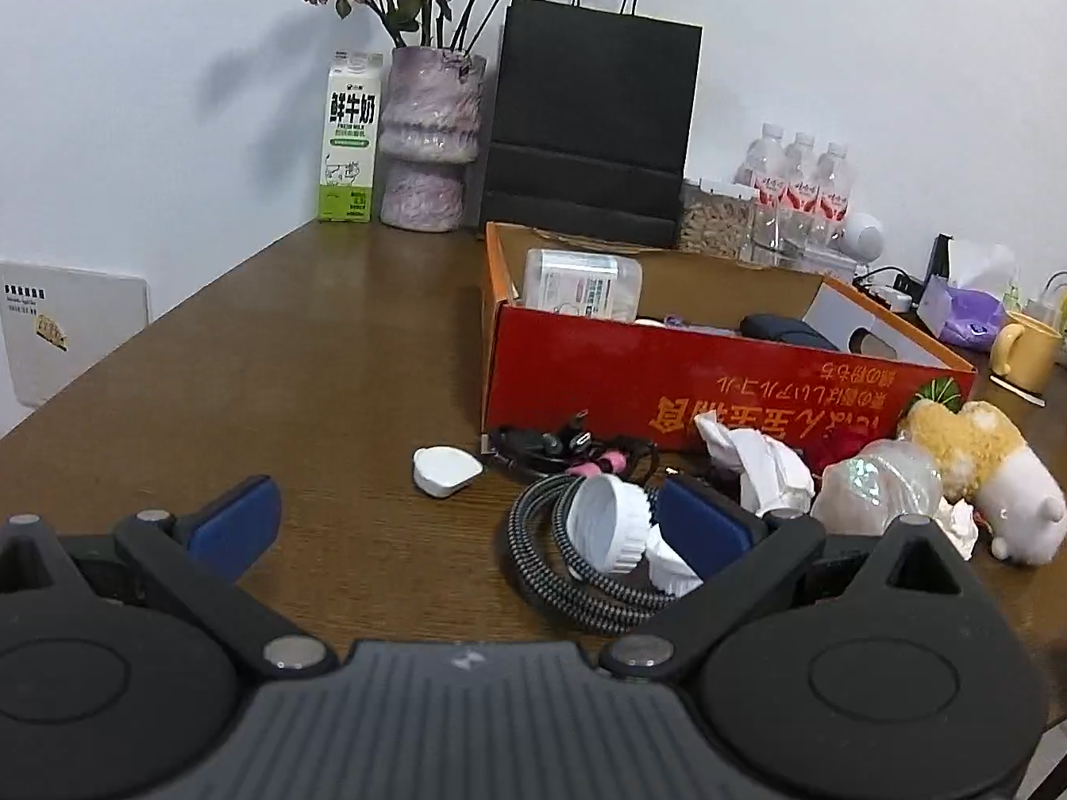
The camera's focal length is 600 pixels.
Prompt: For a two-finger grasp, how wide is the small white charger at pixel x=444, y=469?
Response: 0.031 meters.

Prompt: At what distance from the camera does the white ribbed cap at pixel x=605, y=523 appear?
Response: 0.205 meters.

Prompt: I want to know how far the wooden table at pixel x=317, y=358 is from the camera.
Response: 0.379 meters.

